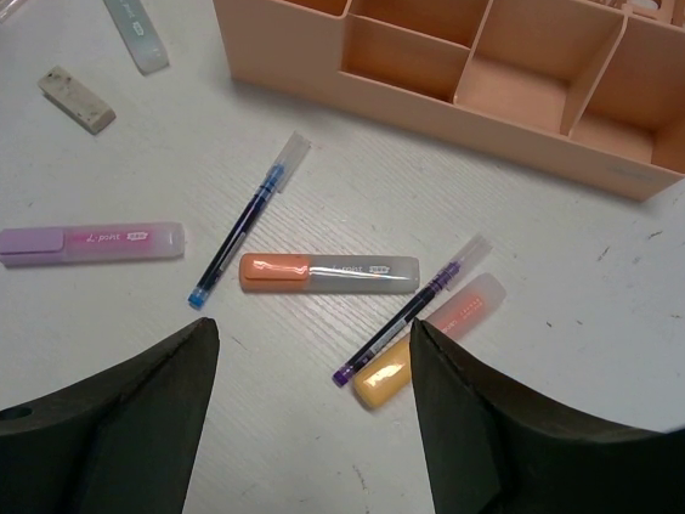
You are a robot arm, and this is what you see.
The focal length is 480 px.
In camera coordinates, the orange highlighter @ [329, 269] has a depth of 30.9 centimeters.
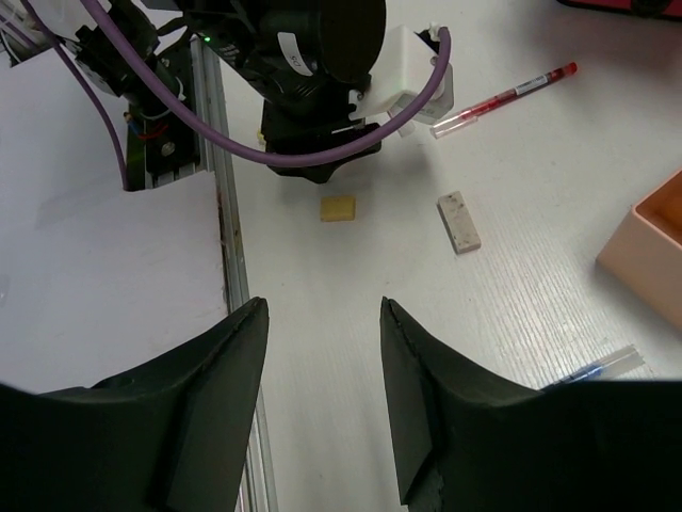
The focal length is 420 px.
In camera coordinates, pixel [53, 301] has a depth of 48.4 centimeters.
